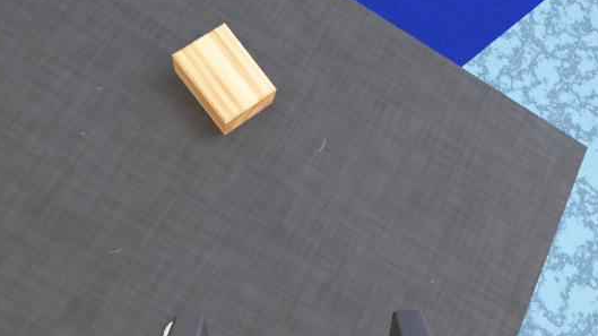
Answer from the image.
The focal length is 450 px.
### From the camera's point of view, is the spot at pixel 597,192 or the spot at pixel 20,124 farther away?
the spot at pixel 597,192

### From this vantage point, how far off is the block seen at 224,78 in cm?
about 23.5 cm

### the camera and the spot at pixel 488,206 more than 60 cm apart?
no

### What distance is the spot at pixel 344,262 from the camera at in cm?
about 24.9 cm

### Taking 50 cm as the threshold, is the spot at pixel 280,155 beyond it from the camera?
no

### What's the range from the camera to the spot at pixel 492,309 in cm?
about 25.8 cm

### In this picture, how far from the camera is the spot at pixel 248,166 in cm?
about 25.1 cm

### I want to know how far the spot at pixel 248,166 is from the spot at pixel 280,155. Measure in cm.
about 1.9 cm

